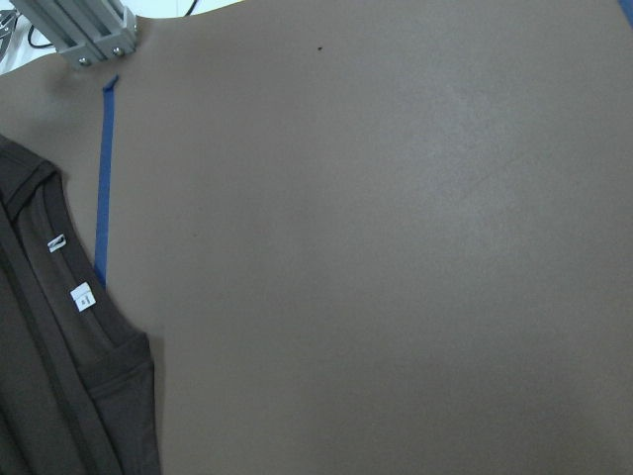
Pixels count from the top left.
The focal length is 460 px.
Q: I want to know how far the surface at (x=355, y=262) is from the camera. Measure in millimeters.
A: Looks like 291 millimeters.
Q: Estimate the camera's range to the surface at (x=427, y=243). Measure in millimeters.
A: It's about 285 millimeters away.
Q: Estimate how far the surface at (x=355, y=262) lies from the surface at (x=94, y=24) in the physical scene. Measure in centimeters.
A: About 29 centimeters.
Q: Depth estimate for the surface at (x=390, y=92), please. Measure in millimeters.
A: About 333 millimeters.
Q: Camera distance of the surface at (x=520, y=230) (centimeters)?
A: Depth: 28 centimeters.
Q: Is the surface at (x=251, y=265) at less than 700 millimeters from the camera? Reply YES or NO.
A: YES
